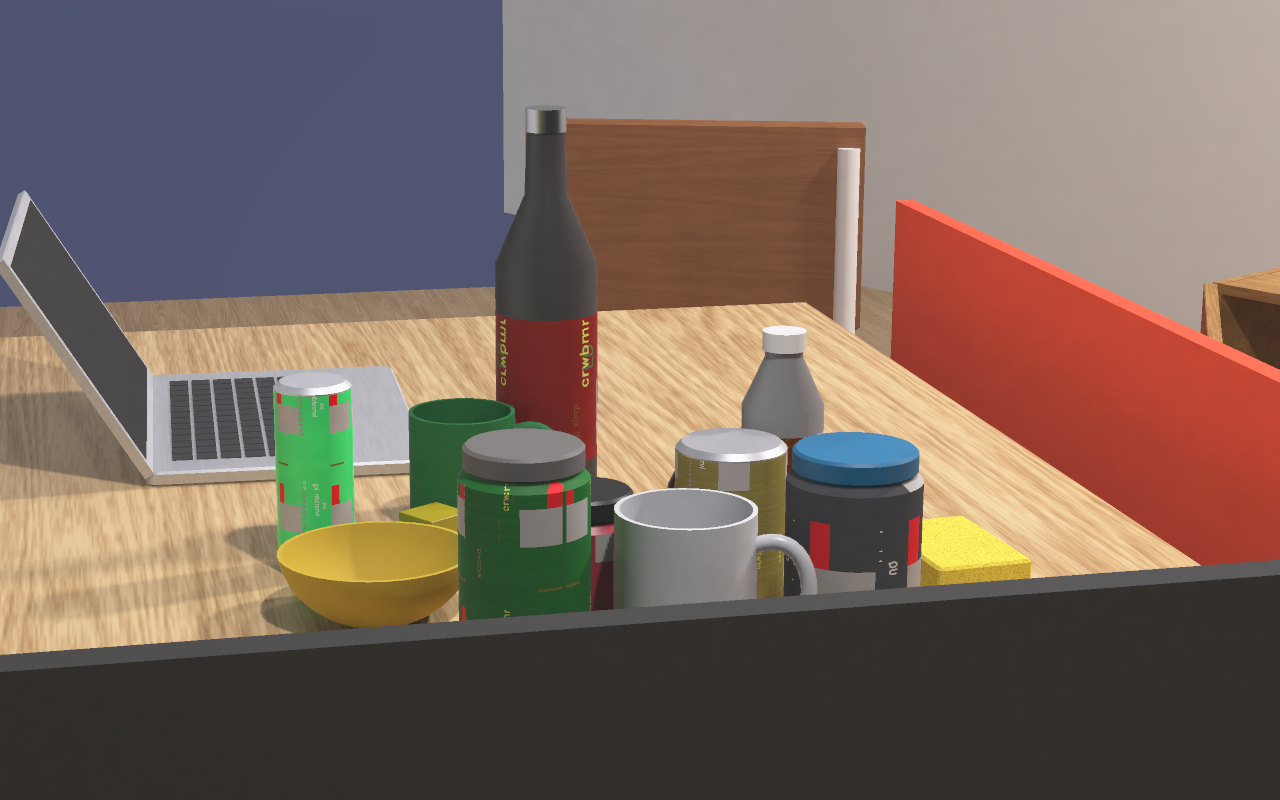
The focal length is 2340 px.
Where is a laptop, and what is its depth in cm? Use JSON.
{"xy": [179, 407], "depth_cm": 200.5}
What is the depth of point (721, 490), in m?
1.515
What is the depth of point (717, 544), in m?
1.371
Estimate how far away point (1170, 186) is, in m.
5.406
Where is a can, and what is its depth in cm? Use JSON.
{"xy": [313, 453], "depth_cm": 158.3}
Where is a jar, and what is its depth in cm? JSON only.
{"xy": [855, 512], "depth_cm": 141.6}
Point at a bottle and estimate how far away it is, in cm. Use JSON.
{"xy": [548, 296], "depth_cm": 170.5}
